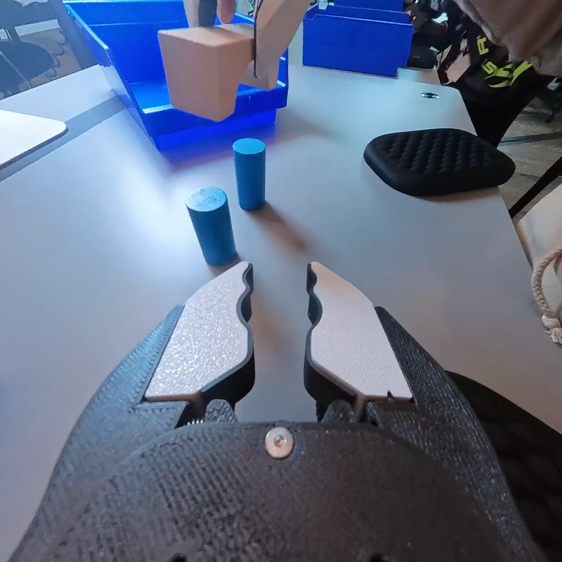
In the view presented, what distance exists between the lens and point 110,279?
0.645ft

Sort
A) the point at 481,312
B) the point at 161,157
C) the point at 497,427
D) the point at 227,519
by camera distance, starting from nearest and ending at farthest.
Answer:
the point at 227,519 → the point at 497,427 → the point at 481,312 → the point at 161,157

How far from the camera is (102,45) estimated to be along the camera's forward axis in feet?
0.75

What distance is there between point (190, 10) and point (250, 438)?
20.1 cm

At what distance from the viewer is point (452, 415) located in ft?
0.19

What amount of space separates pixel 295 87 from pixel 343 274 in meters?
0.47

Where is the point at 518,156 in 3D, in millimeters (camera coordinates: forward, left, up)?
(1927, -1939, 1020)

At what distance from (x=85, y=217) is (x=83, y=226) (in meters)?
0.01

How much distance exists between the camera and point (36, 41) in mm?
1632

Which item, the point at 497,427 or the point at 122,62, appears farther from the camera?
the point at 122,62

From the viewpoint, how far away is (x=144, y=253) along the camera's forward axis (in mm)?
214

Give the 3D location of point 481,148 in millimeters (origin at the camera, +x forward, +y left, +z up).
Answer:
(315, -269, 177)

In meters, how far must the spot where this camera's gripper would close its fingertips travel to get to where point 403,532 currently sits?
0.12

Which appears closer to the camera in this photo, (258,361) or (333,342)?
(333,342)

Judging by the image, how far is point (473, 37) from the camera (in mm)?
723

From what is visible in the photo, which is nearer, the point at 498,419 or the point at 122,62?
the point at 498,419

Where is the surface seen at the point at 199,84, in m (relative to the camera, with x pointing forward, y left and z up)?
(0.116, 0.040, 0.097)

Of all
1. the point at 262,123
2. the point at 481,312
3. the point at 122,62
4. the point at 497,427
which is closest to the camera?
the point at 497,427

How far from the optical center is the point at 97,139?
0.33m

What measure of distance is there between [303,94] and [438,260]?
42.6 centimetres

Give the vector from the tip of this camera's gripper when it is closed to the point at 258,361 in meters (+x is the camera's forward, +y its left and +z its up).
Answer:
(0.019, 0.015, -0.065)

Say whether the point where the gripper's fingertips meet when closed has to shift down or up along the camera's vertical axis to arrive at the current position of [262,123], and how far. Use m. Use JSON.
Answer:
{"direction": "up", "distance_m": 0.237}

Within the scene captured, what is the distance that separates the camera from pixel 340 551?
37 millimetres

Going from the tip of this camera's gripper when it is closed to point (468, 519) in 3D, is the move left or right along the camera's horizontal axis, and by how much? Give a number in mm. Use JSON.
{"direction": "right", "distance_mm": 32}

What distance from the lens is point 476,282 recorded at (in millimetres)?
211

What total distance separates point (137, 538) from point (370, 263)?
0.714 ft

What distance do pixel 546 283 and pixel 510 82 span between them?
89.8 centimetres
